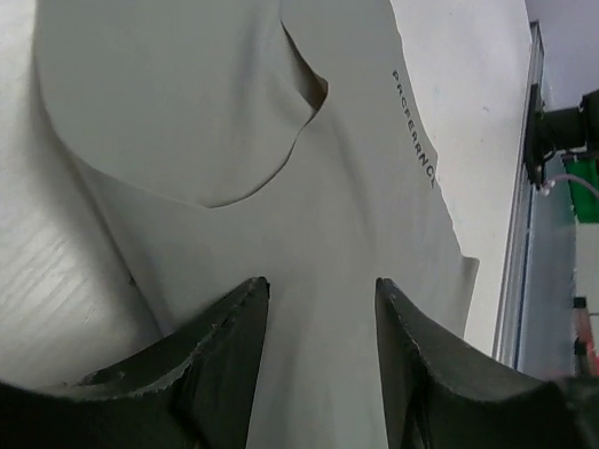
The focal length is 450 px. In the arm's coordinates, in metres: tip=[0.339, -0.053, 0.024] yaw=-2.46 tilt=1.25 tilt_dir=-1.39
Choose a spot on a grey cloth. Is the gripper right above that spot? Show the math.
Grey cloth: pixel (235, 115)
Going straight down, the gripper lands at: (277, 286)
Offset right in the picture ≈ -0.023 m
Offset up in the picture ≈ 0.056 m
Picture right, in the arm's axes = (cos(yaw), sin(yaw)) = (cos(-2.46), sin(-2.46)) = (-0.777, -0.630)
Picture up, in the arm's axes = (-sin(yaw), cos(yaw)) = (0.630, -0.777)
Move = offset right × picture right + offset up × picture up = -0.023 × (-0.777, -0.630) + 0.056 × (0.630, -0.777) = (0.053, -0.029) m
Target = tip + move = (0.339, -0.053) + (0.053, -0.029) = (0.392, -0.082) m
Distance to move = √(0.053² + (-0.029)²) = 0.060 m
Lined up (within 0.02 m)? 0.060 ≥ 0.02, so no
